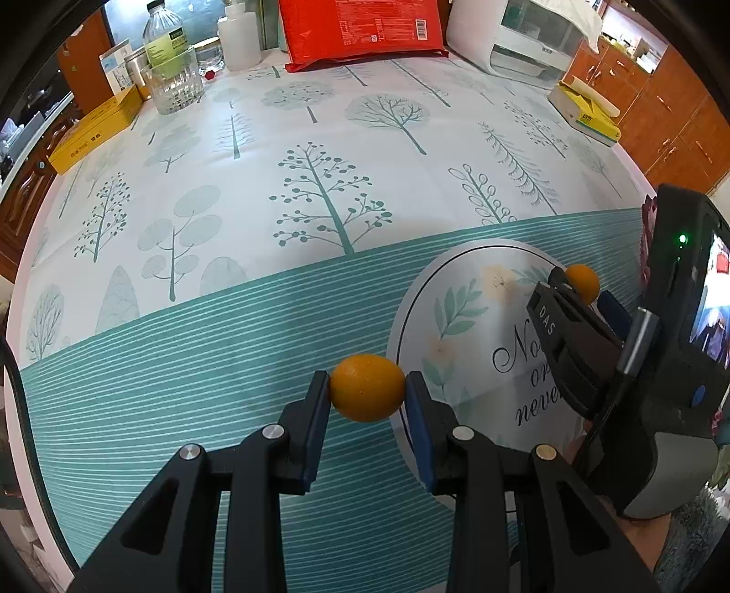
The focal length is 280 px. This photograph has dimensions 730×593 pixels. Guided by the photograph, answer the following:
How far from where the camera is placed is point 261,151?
0.692ft

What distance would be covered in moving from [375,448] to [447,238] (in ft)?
0.479

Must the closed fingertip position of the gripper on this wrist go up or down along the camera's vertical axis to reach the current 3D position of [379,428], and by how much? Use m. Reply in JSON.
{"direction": "down", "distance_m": 0.030}

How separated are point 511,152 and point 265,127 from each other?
0.260 meters

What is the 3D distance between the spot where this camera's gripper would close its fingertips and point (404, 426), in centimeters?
4.1

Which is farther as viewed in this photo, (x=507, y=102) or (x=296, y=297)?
(x=507, y=102)

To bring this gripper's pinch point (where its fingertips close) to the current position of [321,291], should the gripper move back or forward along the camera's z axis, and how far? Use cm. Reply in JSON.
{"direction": "forward", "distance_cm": 3.8}

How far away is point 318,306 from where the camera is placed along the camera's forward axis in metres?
0.166

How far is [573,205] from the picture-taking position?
0.223m

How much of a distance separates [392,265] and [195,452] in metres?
0.151

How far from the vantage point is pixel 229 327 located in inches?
6.17

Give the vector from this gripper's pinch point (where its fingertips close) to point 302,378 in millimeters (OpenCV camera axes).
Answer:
(-34, 4, 20)

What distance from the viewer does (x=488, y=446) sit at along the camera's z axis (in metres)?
0.066

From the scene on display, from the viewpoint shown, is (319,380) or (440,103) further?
(440,103)

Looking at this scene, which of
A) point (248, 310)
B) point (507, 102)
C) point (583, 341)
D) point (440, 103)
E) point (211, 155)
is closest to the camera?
point (583, 341)

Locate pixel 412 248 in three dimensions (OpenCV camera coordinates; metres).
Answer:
(0.033, -0.041, 0.184)

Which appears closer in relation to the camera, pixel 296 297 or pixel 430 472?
pixel 430 472

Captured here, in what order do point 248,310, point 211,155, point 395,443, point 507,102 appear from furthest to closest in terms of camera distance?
point 507,102, point 211,155, point 248,310, point 395,443

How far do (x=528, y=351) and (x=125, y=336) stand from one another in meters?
0.283

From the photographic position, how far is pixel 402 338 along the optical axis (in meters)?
0.162

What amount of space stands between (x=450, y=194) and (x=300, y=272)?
13.4cm

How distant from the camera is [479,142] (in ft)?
0.783

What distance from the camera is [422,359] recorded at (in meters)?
0.159

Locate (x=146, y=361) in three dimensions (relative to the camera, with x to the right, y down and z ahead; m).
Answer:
(-0.144, 0.034, 0.144)

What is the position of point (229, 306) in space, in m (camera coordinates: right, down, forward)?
(-0.083, -0.002, 0.161)

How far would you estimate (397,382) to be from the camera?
111 mm

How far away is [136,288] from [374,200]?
0.635 ft
